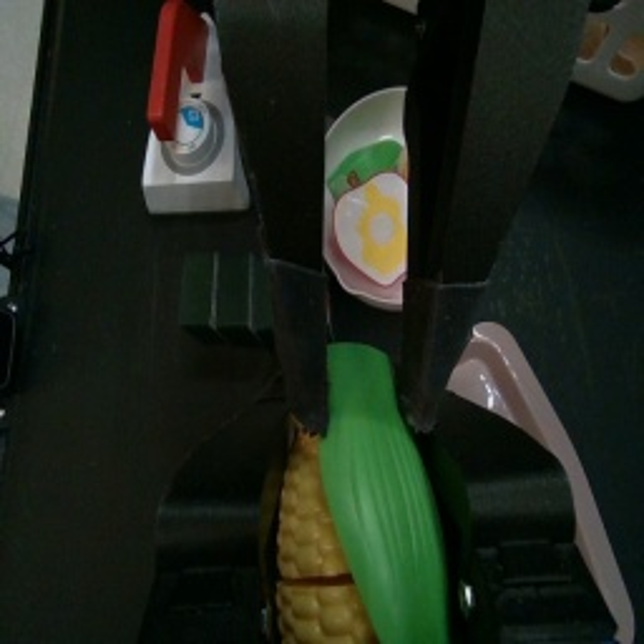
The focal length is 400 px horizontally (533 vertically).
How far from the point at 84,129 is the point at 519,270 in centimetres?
37.7

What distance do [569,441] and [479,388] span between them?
0.177 ft

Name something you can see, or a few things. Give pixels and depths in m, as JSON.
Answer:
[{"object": "corn", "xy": [350, 516], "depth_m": 0.075}]

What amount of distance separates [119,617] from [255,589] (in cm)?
22.9

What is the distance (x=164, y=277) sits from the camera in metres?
0.302

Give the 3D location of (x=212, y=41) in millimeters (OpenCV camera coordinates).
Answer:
(-89, -171, 317)

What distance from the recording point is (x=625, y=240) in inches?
10.40

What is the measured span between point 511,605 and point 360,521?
0.088ft

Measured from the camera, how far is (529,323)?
10.11 inches

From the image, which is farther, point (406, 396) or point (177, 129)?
point (177, 129)

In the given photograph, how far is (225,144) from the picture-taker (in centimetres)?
29.3

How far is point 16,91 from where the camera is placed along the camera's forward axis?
0.382 metres

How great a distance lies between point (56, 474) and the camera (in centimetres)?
27.1

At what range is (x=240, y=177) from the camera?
0.966 feet

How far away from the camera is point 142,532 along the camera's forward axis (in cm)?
25.3

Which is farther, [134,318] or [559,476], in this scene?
[134,318]

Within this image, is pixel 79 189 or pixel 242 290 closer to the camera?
pixel 242 290

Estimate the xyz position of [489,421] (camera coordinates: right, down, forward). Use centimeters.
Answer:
(3.8, 1.7, 8.9)
